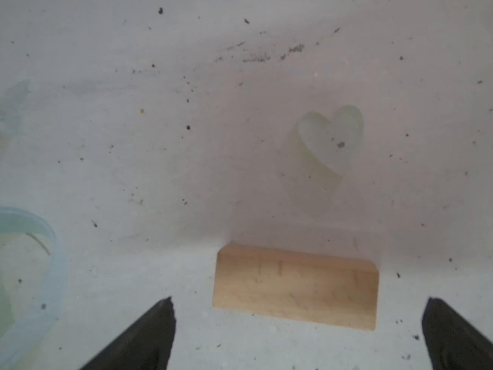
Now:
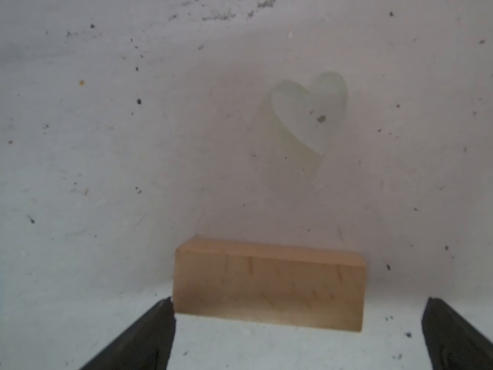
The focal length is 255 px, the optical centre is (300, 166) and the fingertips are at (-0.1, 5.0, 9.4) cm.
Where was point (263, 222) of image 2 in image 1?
[290, 231]
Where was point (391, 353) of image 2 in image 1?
[401, 354]
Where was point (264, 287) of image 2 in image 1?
[291, 288]
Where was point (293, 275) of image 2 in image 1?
[316, 278]
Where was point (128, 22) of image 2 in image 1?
[181, 62]
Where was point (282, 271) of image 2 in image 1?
[306, 274]
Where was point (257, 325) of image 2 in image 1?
[282, 322]
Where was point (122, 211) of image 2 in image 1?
[170, 218]
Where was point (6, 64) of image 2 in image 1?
[82, 95]
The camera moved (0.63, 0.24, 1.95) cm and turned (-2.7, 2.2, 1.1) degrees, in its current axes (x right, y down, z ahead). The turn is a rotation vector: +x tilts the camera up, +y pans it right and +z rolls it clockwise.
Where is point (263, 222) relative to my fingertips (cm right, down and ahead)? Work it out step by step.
Same point in image 1: (290, 231)
Lens distortion: small
Corrected for the turn = (290, 231) rotated by (2.7, -2.2, -1.1) degrees = (281, 219)
Parallax in x = 281 - 263 = 18 px
Pixels from centre = 281 - 300 = -19 px
Depth = (focal length · move right - pixels from centre · move ahead) / parallax = (255 · 0.63 - (-19) · 1.95) / 18 = (160.65 - (-37.05)) / 18 = 197.7 / 18 = 11.0 cm
Right of the camera ≈ -1.6 cm
Down from the camera ≈ 2.2 cm
From the fingertips = (right, down, depth) - fingertips = (-1.6, 2.2, 11.0) - (-0.1, 5.0, 9.4) = (-1.5, -2.8, 1.6) cm
Would the fingertips close on that exact spot? no
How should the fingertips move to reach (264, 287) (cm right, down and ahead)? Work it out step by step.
Same point in image 1: (291, 288)
Lens distortion: small
Corrected for the turn = (291, 288) rotated by (2.7, -2.2, -1.1) degrees = (284, 274)
Parallax in x = 284 - 264 = 20 px
Pixels from centre = 284 - 300 = -16 px
Depth = (focal length · move right - pixels from centre · move ahead) / parallax = (255 · 0.63 - (-16) · 1.95) / 20 = (160.65 - (-31.2)) / 20 = 191.85 / 20 = 9.6 cm
Right of the camera ≈ -1.3 cm
Down from the camera ≈ 4.2 cm
From the fingertips = (right, down, depth) - fingertips = (-1.3, 4.2, 9.6) - (-0.1, 5.0, 9.4) = (-1.2, -0.8, 0.2) cm
Would the fingertips close on that exact spot? maybe
